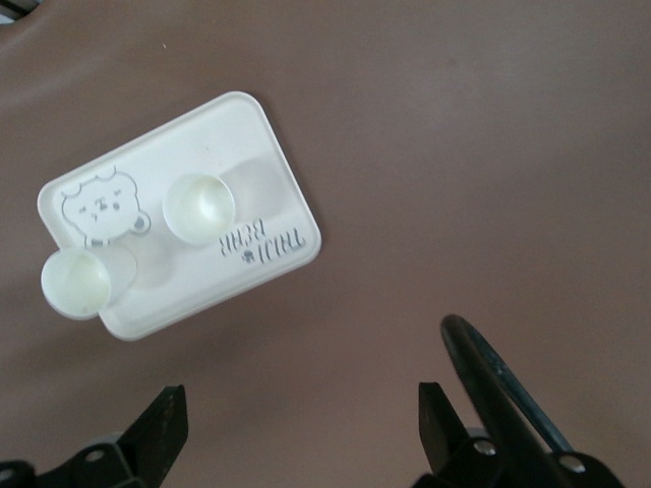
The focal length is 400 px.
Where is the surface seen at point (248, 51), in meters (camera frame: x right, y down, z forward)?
(-0.092, -0.227, 0.456)

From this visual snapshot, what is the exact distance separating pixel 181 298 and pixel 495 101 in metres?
0.46

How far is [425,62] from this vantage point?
1.494 feet

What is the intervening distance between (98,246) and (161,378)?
19.5 centimetres

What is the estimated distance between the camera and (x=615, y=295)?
19.78 inches

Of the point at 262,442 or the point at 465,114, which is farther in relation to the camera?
the point at 262,442

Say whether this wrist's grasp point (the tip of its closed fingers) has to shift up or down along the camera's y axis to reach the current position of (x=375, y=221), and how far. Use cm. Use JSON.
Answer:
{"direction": "up", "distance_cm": 9.0}

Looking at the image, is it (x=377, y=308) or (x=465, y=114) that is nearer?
(x=465, y=114)

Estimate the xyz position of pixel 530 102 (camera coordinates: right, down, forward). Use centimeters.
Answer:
(23.9, -17.0, 46.1)

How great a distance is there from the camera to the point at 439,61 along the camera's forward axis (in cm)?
45.5

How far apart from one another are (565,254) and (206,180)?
1.461ft

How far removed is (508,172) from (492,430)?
44.0 cm

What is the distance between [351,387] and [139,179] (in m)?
0.38

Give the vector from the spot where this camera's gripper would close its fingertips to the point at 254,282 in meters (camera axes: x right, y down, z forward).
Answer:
(-0.083, -0.013, 0.341)

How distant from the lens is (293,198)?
48.5cm

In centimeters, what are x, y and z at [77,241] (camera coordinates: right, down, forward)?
(-32.0, -0.5, 49.9)

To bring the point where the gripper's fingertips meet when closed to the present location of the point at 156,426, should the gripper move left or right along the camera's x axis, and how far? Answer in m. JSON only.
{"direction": "left", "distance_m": 0.043}

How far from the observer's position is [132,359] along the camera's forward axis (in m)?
0.53

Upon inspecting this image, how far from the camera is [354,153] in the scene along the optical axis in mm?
476

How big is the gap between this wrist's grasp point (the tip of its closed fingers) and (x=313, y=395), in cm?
39.9

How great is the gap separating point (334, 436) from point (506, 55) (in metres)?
0.53

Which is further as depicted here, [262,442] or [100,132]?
[262,442]

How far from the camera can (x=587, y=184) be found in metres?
0.48

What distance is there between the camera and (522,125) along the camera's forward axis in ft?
1.53

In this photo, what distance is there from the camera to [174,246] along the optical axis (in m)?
0.50
